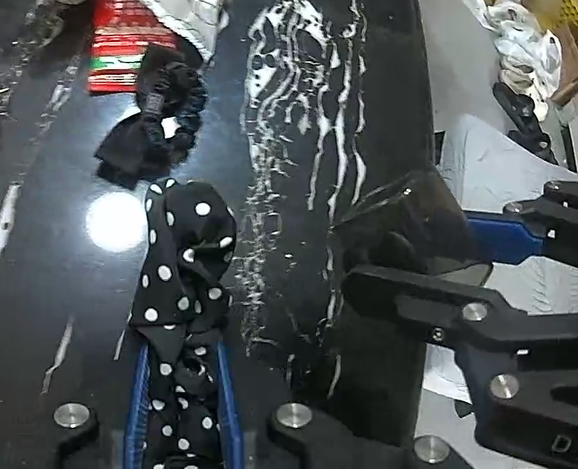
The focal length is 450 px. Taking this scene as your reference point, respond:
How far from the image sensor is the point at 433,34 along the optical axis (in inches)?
60.62

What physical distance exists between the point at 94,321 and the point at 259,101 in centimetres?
17.6

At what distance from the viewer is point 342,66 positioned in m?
0.331

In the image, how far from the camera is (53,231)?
8.82 inches

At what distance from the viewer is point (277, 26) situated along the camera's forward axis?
1.054ft

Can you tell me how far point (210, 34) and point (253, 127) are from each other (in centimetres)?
6.9

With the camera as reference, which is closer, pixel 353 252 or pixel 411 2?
pixel 353 252

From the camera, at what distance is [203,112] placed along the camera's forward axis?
0.907 feet

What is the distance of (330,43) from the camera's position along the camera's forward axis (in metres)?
0.334

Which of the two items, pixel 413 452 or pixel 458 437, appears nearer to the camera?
pixel 413 452

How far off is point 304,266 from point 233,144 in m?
0.088

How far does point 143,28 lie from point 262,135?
109 millimetres

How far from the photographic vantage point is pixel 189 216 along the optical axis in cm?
10.2

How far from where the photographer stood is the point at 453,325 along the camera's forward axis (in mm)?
116

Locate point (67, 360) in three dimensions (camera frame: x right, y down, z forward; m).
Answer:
(-0.112, 0.068, 0.209)

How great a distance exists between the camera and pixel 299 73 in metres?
0.313

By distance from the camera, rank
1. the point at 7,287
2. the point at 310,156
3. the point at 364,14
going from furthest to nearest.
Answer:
the point at 364,14, the point at 310,156, the point at 7,287

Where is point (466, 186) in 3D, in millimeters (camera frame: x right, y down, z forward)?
(299, -74, 711)

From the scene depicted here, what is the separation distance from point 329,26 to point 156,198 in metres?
0.296

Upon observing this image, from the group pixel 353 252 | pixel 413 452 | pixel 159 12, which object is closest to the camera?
pixel 413 452

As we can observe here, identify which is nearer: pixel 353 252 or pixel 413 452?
pixel 413 452

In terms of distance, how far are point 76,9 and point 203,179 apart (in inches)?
6.33

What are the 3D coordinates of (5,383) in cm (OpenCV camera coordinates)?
(-14.3, 8.2, 19.3)
